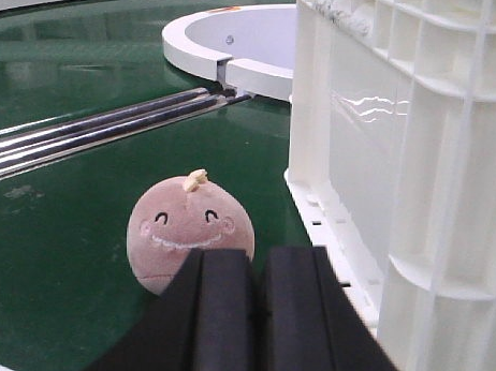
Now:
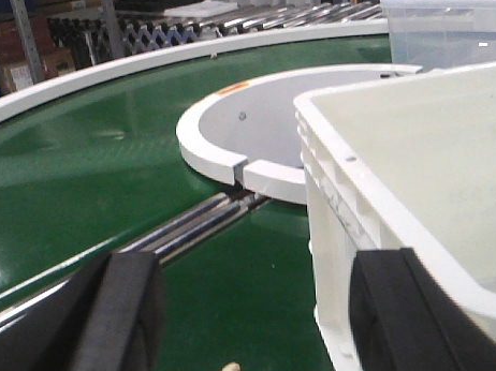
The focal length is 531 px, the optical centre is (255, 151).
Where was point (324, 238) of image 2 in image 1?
[306, 88]
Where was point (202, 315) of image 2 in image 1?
[170, 170]
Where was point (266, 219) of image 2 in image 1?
[244, 113]
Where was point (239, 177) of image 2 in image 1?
[222, 72]
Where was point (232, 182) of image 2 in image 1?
[214, 78]
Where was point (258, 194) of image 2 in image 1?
[239, 92]
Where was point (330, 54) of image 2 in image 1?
hidden
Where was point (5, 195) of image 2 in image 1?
out of view
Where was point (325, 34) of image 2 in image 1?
out of view
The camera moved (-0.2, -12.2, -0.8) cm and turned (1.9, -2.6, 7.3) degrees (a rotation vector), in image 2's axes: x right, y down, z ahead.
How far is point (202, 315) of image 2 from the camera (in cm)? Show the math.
Match in image 1: (170, 170)
Lens distortion: small
Without the rotation = (170, 170) rotated by (-1.9, 2.6, -7.3) degrees = (199, 197)
Shift in y = 197 - 315 = -118 px
Pixels from centre = 197 - 151 = 46 px
Depth = (focal length * move down - pixels from centre * move ahead) / shift = (531 * (-12.2) - 46 * (-0.8)) / (-118) = (-6478.2 - (-36.8)) / (-118) = -6441.4 / (-118) = 54.6 cm
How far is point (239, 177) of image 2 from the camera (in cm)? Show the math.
Match in image 1: (222, 72)
Lens distortion: small
Without the rotation = (222, 72) rotated by (-1.9, 2.6, -7.3) degrees = (238, 93)
Shift in y = 93 - 177 = -84 px
Pixels from centre = 93 - 151 = -58 px
Depth = (focal length * move down - pixels from centre * move ahead) / shift = (531 * (-12.2) - (-58) * (-0.8)) / (-84) = (-6478.2 - 46.4) / (-84) = -6524.6 / (-84) = 77.7 cm
